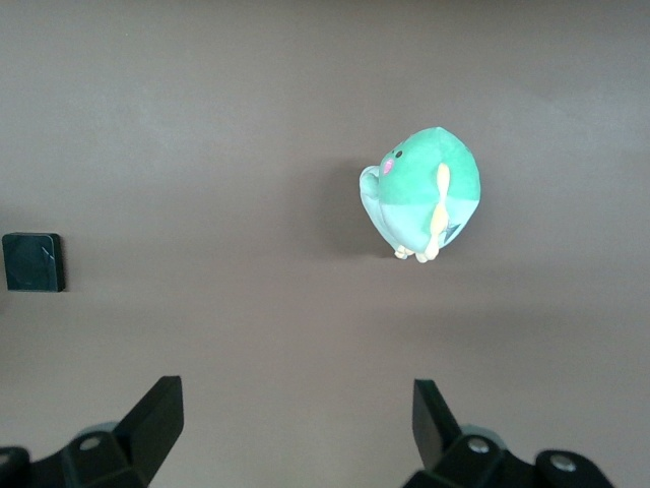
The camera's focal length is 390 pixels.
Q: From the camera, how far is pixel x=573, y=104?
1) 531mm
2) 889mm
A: 1
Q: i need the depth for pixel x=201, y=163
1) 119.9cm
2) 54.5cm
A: 2
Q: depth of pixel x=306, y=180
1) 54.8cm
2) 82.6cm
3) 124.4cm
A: 1
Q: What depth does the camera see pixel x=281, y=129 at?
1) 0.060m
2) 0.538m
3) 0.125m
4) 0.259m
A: 2
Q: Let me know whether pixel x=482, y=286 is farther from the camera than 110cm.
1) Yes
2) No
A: 2
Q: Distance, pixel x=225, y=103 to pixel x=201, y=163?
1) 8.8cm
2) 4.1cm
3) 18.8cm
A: 1
